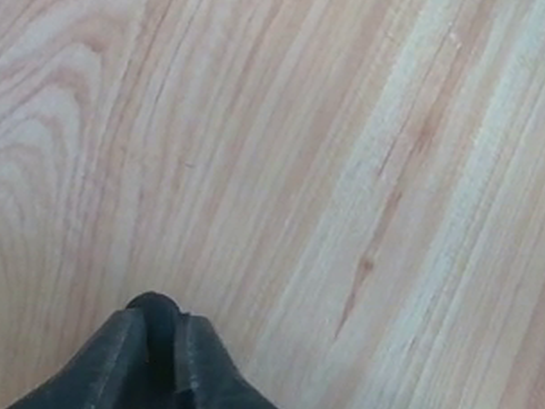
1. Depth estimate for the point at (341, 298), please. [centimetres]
It's 18.6 centimetres away.
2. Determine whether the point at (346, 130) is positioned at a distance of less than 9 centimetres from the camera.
No.
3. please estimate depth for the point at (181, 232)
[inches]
Its depth is about 6.8 inches.
